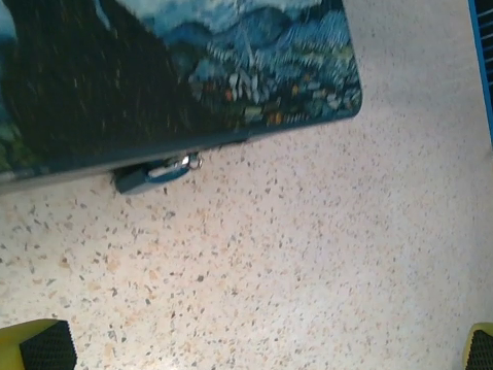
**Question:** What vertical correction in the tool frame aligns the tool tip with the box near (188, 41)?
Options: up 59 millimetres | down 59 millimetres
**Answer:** up 59 millimetres

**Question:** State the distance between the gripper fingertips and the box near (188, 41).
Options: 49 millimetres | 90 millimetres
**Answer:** 90 millimetres

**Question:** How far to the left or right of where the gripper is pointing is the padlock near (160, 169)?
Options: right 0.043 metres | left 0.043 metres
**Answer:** left 0.043 metres

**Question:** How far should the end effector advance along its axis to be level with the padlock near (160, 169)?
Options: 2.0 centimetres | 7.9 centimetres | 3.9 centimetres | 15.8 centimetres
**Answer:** 7.9 centimetres

